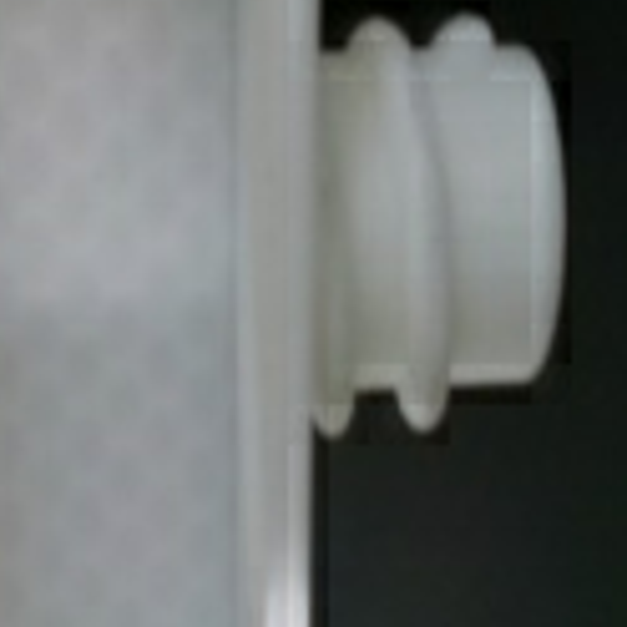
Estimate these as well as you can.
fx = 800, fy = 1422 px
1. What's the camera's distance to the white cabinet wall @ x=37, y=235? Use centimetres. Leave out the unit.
11.0
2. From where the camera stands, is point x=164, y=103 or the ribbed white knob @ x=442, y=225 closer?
ribbed white knob @ x=442, y=225
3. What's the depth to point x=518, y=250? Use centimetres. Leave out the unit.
8.1
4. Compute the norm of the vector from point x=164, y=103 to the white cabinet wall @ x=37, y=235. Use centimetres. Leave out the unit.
2.1
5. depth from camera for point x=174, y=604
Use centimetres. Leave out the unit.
12.6
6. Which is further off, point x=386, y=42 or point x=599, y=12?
point x=599, y=12
